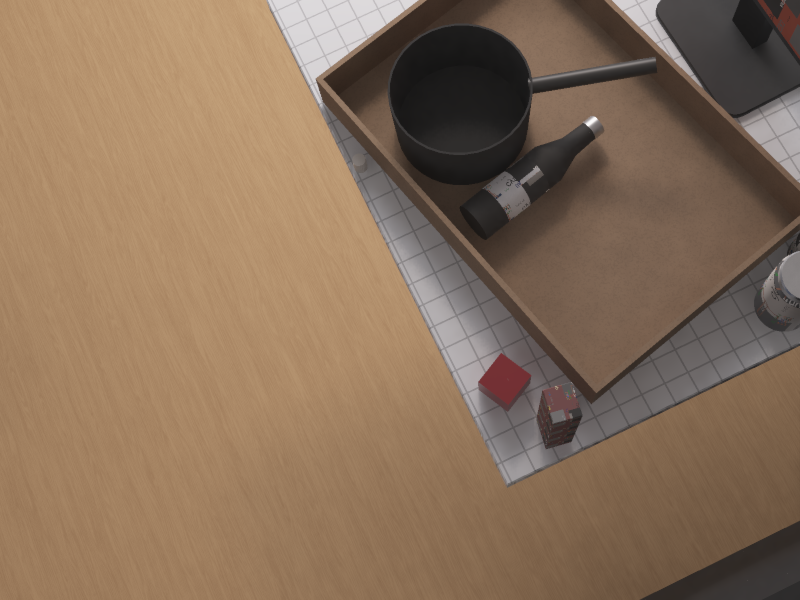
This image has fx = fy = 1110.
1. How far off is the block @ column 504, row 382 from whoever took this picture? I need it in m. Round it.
1.5 meters
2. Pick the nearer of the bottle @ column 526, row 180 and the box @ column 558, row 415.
The box
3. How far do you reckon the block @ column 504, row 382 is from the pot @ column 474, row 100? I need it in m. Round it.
0.4 meters
